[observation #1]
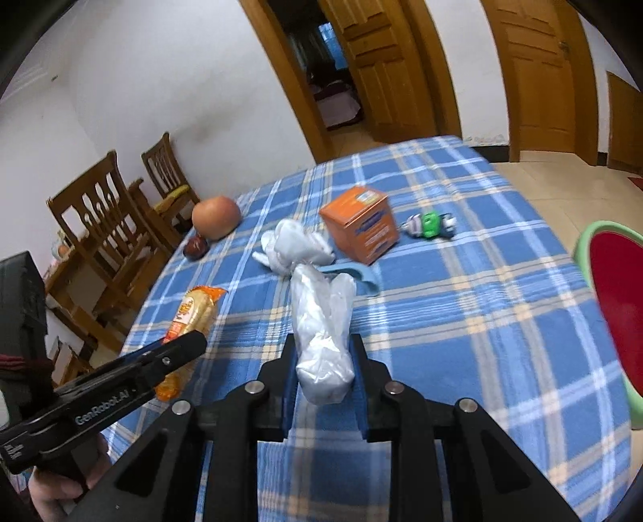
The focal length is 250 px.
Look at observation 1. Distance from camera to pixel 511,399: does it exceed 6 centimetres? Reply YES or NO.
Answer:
YES
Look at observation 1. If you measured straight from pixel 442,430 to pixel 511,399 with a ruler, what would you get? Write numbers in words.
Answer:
Eight centimetres
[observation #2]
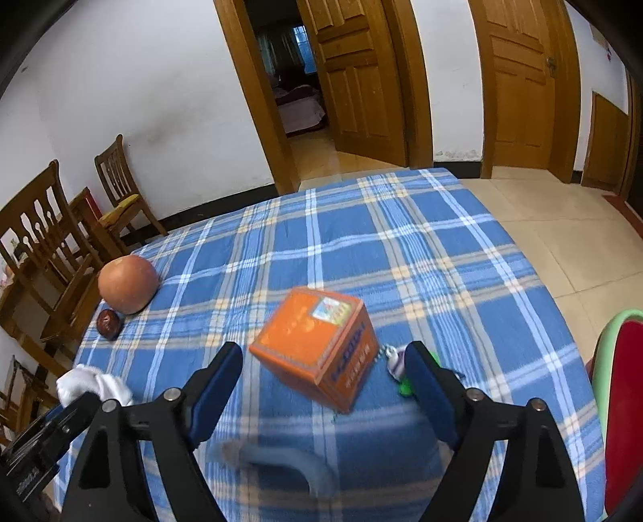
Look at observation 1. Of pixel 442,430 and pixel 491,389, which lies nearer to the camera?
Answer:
Pixel 442,430
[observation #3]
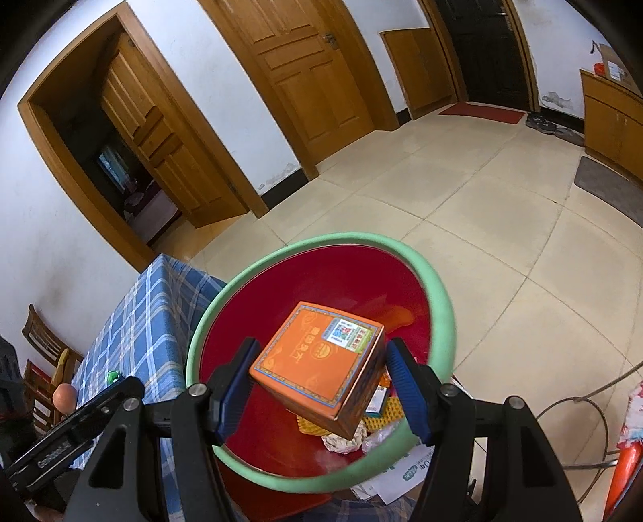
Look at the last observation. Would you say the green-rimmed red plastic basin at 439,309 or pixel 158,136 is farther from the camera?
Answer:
Pixel 158,136
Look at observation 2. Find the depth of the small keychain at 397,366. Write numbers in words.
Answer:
Thirteen centimetres
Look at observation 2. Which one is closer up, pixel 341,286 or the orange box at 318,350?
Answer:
The orange box at 318,350
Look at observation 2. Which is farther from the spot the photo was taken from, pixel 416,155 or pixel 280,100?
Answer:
Pixel 280,100
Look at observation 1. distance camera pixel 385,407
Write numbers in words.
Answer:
Seven centimetres
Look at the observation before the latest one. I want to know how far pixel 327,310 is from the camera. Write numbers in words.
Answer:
Eleven centimetres
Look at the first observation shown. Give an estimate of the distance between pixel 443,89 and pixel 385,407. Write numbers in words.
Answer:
One hundred fifty-eight centimetres
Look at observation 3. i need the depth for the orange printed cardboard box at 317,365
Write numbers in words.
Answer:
Nine centimetres
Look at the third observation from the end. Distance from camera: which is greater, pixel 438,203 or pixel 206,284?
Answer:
Pixel 206,284
